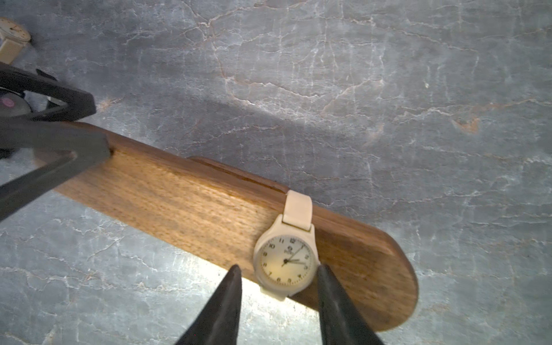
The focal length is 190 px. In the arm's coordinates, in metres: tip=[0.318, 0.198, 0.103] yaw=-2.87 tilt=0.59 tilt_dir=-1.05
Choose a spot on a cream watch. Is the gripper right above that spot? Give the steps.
Cream watch: at (285, 259)
Going straight down, the gripper lands at: (278, 278)
Error right in the image ≈ 0.004 m
Error up in the image ≈ 0.010 m
Image right, in the arm's axes = (cos(yaw), sin(yaw)) = (cos(-2.87), sin(-2.87)) = (-0.963, -0.268)
Image up, in the arm's axes = (-sin(yaw), cos(yaw)) = (0.268, -0.963)
Move = error right * image right + error up * image up = 0.004 * (-0.963, -0.268) + 0.010 * (0.268, -0.963) = (-0.001, -0.011) m
Goal = tip + move = (0.318, 0.198) + (-0.001, -0.011) = (0.317, 0.187) m
Distance to move = sqrt((-0.001)^2 + (-0.011)^2) = 0.011 m
Lined up (within 0.02 m)? 0.011 < 0.02, so yes
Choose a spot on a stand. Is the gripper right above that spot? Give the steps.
Stand: at (191, 206)
Going straight down, the gripper lands at: (278, 278)
Error right in the image ≈ -0.048 m
Error up in the image ≈ 0.031 m
Image right, in the arm's axes = (cos(yaw), sin(yaw)) = (cos(-2.87), sin(-2.87)) = (-0.963, -0.268)
Image up, in the arm's axes = (-sin(yaw), cos(yaw)) = (0.268, -0.963)
Move = error right * image right + error up * image up = -0.048 * (-0.963, -0.268) + 0.031 * (0.268, -0.963) = (0.055, -0.017) m
Goal = tip + move = (0.318, 0.198) + (0.055, -0.017) = (0.373, 0.181) m
Distance to move = sqrt(0.055^2 + (-0.017)^2) = 0.058 m
Lined up (within 0.02 m)? 0.058 >= 0.02, so no
